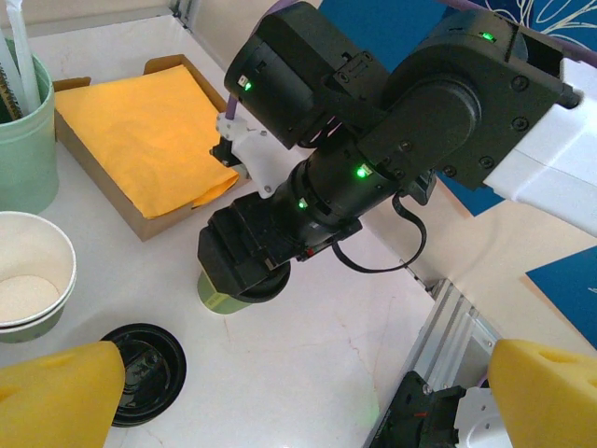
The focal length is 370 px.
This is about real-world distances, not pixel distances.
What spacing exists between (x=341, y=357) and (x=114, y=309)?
0.297 meters

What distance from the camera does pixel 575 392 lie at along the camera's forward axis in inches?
2.61

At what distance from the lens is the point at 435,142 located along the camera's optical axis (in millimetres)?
165

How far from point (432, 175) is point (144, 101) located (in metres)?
0.420

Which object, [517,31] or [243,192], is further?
[243,192]

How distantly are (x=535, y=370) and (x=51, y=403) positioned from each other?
0.098 metres

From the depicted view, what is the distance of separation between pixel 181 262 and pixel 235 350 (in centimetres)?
12.7

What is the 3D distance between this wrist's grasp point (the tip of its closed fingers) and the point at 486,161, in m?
0.135

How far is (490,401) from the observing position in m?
0.357

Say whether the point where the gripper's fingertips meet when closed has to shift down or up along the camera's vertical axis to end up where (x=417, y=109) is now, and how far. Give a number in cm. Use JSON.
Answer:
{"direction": "up", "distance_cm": 8.5}

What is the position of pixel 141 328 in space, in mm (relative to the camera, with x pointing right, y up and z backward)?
(-157, -104, -362)

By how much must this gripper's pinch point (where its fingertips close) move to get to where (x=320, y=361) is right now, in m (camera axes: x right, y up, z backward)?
(0.027, -0.149, -0.394)

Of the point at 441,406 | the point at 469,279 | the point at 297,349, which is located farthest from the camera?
the point at 469,279

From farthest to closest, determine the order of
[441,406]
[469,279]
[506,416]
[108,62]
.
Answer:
[469,279] > [108,62] > [441,406] > [506,416]

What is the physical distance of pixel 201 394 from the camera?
401 millimetres

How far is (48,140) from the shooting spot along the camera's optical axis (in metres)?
0.337

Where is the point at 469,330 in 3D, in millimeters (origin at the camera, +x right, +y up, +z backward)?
(306, -192, -653)

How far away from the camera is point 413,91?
6.22 inches

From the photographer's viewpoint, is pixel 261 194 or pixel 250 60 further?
pixel 261 194

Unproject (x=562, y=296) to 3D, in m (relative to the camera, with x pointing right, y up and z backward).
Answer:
(0.422, -0.117, -0.580)

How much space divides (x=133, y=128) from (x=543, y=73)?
17.67 inches

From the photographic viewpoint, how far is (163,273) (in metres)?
0.442

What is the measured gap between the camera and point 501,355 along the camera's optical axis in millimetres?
89

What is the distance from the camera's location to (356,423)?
0.472 meters

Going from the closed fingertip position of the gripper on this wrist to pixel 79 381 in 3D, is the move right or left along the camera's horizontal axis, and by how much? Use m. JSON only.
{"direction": "left", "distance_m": 0.049}

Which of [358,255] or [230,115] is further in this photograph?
[358,255]
